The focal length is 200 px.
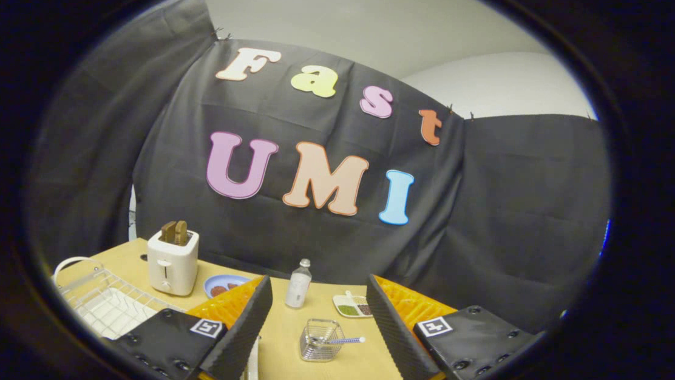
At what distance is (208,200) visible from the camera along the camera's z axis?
0.709 metres

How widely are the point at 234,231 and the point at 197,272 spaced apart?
10.43 inches

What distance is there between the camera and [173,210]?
65.2 cm

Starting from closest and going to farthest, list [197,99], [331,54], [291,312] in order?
[291,312], [197,99], [331,54]

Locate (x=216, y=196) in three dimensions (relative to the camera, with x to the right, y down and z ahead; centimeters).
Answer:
(-50.3, 2.7, 72.0)

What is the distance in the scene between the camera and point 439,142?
111.4 centimetres

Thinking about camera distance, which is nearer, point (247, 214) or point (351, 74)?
point (247, 214)

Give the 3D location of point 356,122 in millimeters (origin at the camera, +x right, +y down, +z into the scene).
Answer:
(94, -379, 926)

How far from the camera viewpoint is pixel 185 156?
2.221 feet

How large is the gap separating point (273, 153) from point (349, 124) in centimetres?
39.6

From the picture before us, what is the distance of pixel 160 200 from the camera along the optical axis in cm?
63.1

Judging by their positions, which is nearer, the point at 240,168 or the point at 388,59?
the point at 240,168

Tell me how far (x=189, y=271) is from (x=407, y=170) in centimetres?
105.8

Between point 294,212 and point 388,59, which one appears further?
point 388,59

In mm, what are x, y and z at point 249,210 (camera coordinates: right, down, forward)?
(-364, 94, 761)

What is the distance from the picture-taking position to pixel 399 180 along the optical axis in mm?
972

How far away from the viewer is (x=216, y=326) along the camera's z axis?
0.054m

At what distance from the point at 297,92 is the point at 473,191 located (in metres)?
1.175

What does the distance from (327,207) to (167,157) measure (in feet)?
2.635

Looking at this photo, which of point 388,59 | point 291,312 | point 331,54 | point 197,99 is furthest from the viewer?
point 388,59

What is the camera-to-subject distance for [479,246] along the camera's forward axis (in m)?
0.860

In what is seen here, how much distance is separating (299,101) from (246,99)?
0.251 metres

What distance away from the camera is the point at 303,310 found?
1.672ft
